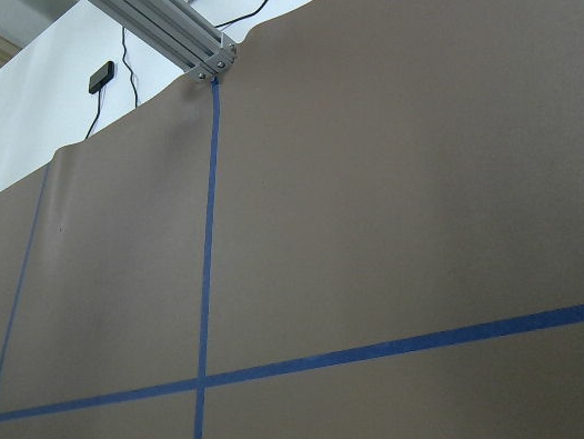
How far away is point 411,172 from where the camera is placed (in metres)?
0.413

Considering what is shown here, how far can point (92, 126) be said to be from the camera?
1.059 meters

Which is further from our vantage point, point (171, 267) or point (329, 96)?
point (171, 267)

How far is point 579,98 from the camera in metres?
0.347

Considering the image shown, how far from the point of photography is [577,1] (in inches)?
14.66

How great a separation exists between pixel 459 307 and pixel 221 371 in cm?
22.6

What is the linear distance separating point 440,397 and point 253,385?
166 millimetres

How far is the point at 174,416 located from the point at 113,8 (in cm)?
41.8

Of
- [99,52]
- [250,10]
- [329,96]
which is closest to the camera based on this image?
[329,96]

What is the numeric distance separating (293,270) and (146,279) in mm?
212

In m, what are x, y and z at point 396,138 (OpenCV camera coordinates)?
(0.090, -0.070, 0.435)

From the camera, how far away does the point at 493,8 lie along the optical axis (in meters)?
0.418

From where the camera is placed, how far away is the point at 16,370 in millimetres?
695

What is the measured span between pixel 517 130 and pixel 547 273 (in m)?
0.110

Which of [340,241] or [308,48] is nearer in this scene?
[340,241]

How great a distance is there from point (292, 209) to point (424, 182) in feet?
0.439

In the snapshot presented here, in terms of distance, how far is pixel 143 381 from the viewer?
529 mm

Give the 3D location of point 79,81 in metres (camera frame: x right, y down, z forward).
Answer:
(-0.491, -0.319, 1.197)

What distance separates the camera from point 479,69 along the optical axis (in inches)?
16.01

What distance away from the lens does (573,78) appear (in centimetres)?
35.5

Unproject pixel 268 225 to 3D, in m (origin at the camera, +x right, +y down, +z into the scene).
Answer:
(-0.023, 0.005, 0.496)

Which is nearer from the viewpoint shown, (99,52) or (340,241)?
(340,241)

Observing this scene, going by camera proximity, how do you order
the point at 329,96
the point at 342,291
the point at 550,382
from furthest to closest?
the point at 329,96 > the point at 342,291 > the point at 550,382
